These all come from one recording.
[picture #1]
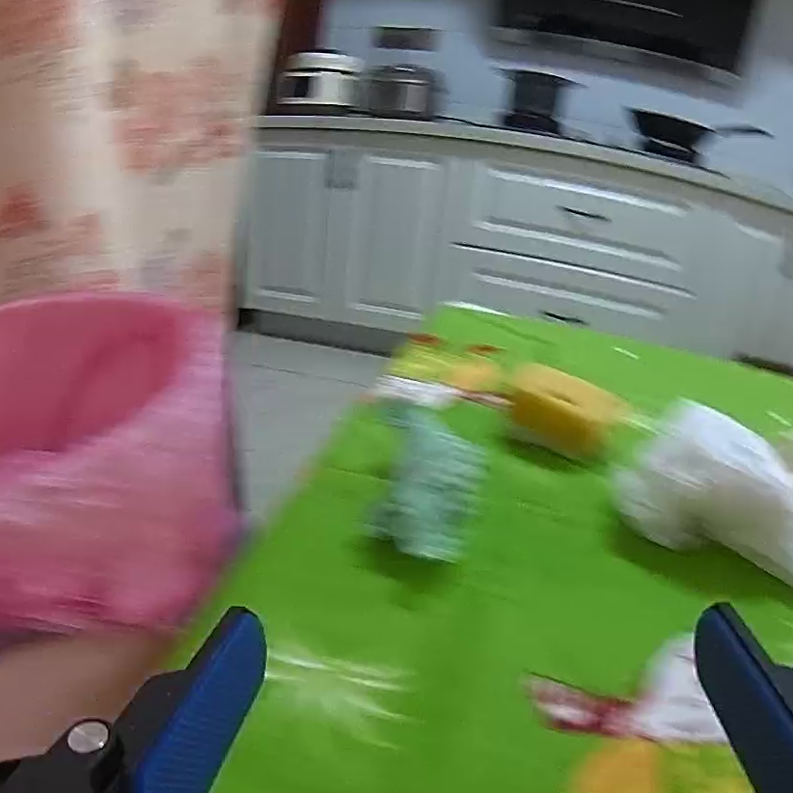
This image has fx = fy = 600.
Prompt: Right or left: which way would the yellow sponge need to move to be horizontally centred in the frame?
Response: Left.

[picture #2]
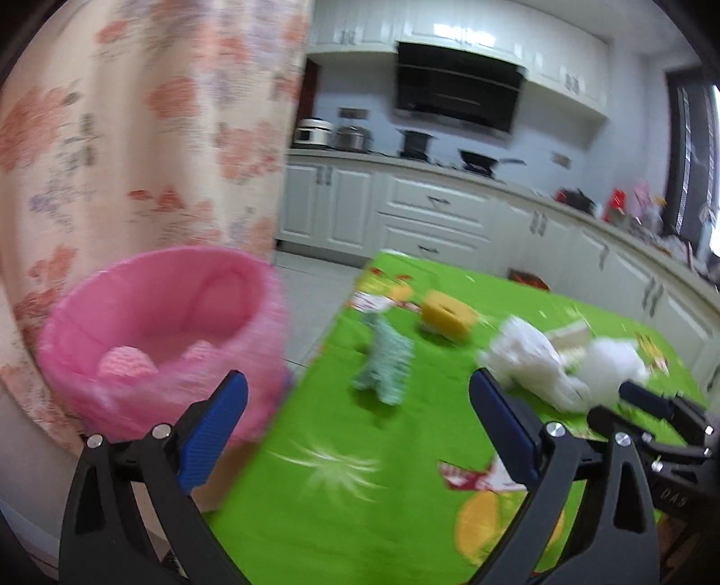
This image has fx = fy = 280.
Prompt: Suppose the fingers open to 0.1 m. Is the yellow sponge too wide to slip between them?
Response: No.

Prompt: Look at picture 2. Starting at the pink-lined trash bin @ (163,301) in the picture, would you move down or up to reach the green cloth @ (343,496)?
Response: Down.

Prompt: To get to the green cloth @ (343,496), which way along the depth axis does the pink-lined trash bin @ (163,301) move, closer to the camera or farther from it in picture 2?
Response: Closer.

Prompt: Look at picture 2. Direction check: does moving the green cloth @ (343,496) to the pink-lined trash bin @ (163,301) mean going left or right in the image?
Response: Left.

